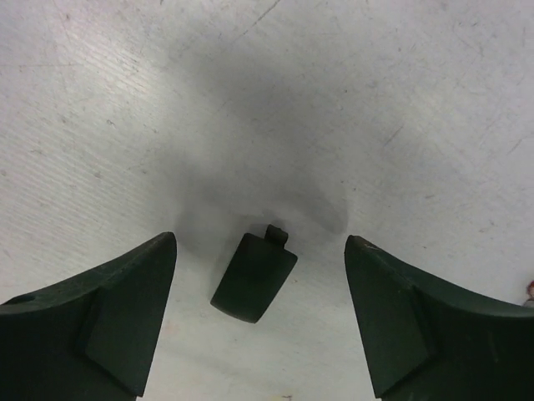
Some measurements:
- Quick check: width of the small black battery cover at (253, 277) in inches?
= 1.0
- In this picture, how far from the camera is the small black battery cover at (253, 277) in inches?
= 6.1
